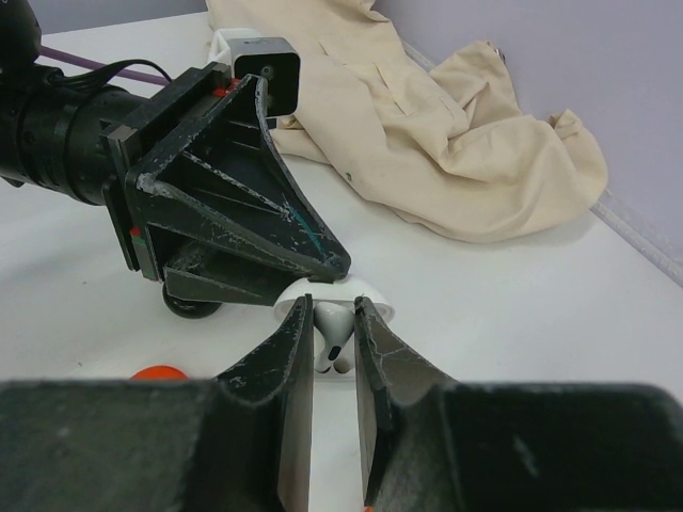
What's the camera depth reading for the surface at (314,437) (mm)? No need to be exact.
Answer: 303 millimetres
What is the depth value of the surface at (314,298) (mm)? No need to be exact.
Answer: 150 millimetres
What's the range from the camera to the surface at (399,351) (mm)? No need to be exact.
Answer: 95 millimetres
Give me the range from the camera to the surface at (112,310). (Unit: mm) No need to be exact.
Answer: 323 millimetres
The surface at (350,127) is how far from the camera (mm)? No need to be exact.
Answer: 436 millimetres
